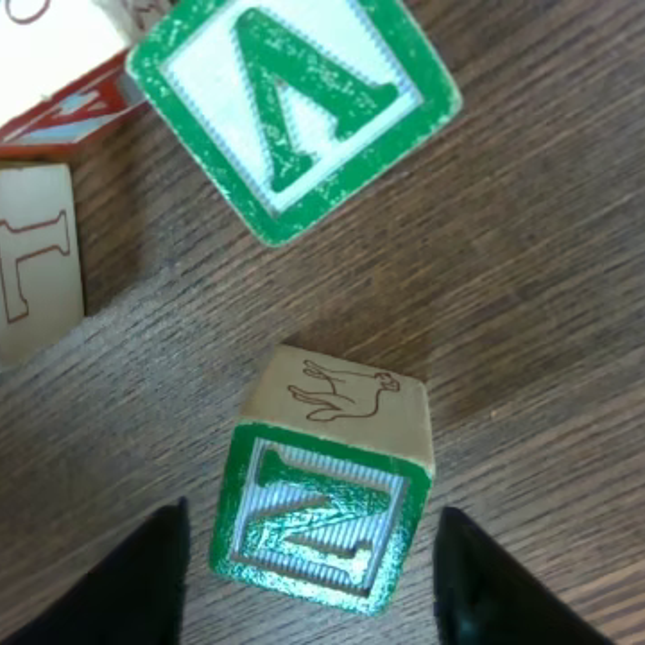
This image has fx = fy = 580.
<question>Relative to the gripper, is the plain cube at (13,63) positioned on the left or the right in this image?</question>
<answer>Left</answer>
<question>Left or right: which way does the green-faced cube at (300,88) travel to reach the plain cube at (13,63) in this shot?</question>
<answer>Left</answer>
